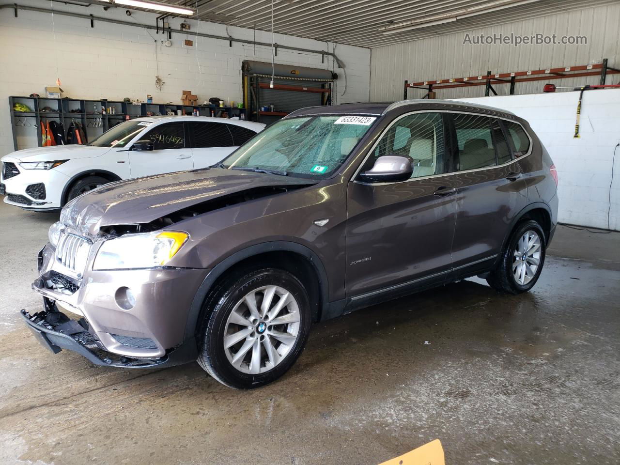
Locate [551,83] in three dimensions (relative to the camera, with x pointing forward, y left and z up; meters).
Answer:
(13.20, -6.71, 4.15)

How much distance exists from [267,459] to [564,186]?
792cm

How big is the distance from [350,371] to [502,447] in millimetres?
967

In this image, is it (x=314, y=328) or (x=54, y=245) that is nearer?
(x=54, y=245)

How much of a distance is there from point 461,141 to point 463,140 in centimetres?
3

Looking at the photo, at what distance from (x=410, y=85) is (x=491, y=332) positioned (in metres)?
12.5

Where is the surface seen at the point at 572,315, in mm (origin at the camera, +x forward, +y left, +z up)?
(4016, -2219, -697)

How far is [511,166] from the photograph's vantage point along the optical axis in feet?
13.0

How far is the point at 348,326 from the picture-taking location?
365 cm

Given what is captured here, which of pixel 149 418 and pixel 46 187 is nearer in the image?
pixel 149 418

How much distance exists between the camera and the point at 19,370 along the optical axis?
114 inches

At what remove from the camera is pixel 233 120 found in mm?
8570

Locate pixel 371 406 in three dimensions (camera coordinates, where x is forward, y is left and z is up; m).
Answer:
(2.57, -0.33, -0.94)

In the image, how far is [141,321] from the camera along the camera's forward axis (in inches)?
88.5

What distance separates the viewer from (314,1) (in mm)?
12125

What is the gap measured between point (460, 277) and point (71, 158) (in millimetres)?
6052

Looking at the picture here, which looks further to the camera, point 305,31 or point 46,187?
point 305,31

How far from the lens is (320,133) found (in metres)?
3.34

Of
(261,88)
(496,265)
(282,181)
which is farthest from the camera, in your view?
(261,88)

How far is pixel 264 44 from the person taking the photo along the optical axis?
15.6 metres

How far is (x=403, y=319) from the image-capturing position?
381cm

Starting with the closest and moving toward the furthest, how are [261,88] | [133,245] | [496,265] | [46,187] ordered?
[133,245] → [496,265] → [46,187] → [261,88]

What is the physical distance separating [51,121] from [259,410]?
37.9 ft
